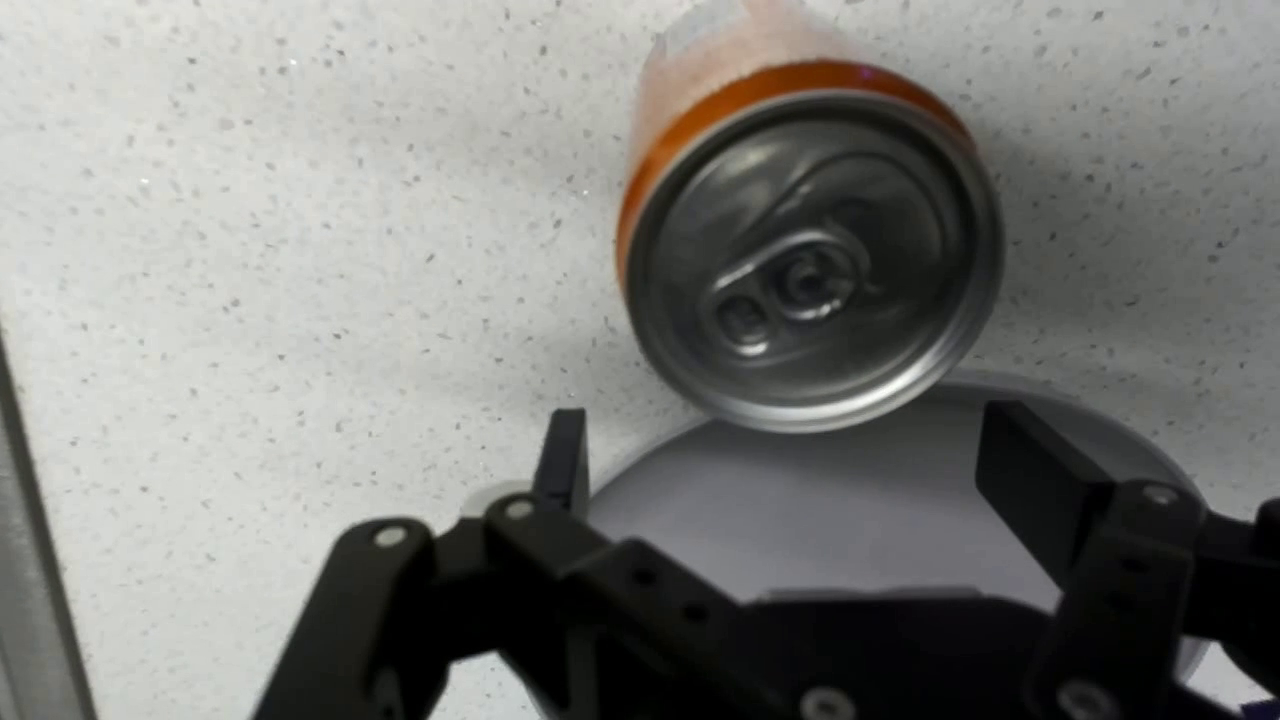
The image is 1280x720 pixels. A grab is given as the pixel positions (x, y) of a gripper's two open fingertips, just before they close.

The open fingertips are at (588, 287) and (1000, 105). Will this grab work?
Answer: Yes

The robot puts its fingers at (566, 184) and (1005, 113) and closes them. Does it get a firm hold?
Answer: Yes

